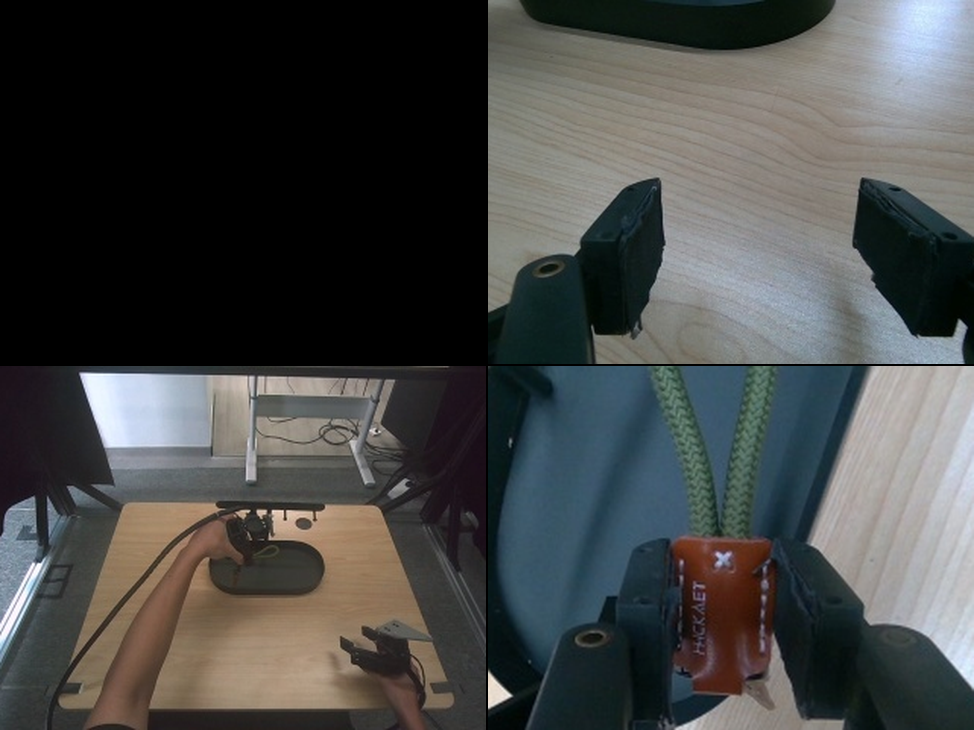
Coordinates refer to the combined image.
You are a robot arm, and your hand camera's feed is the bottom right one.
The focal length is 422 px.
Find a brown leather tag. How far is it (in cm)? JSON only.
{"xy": [723, 616], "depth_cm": 10.2}
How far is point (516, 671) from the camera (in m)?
0.211
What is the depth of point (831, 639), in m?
0.078
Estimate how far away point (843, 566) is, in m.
0.204
